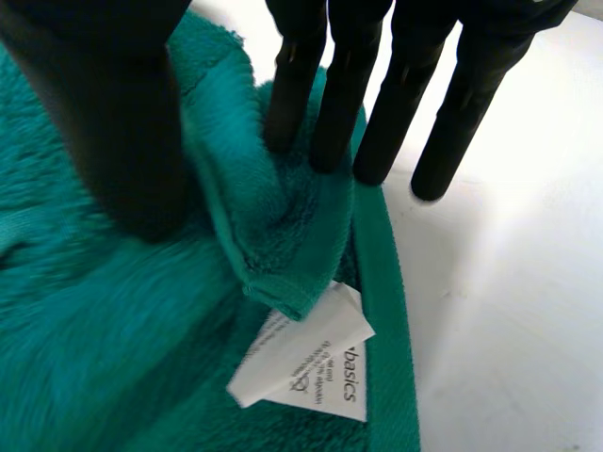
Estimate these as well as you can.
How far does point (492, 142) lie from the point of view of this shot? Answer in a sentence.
The estimated depth of point (492, 142) from the camera is 24.1 cm.
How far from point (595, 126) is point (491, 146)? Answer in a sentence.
A straight line from point (491, 146) to point (595, 126) would be 10.7 cm long.
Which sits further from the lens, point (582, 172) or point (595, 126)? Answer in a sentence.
Given point (595, 126) and point (582, 172), the farther one from the lens is point (595, 126).
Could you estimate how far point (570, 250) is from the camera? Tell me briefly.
The depth of point (570, 250) is 18.4 cm.
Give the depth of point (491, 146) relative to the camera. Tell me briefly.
The camera depth at point (491, 146) is 23.8 cm.
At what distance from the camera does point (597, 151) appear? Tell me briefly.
The z-distance from the camera to point (597, 151) is 25.2 cm.
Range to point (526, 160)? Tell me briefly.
Point (526, 160) appears at a camera distance of 23.2 cm.
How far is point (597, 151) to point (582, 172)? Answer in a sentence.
In the real scene, point (597, 151) and point (582, 172) are separated by 3.7 cm, point to point.
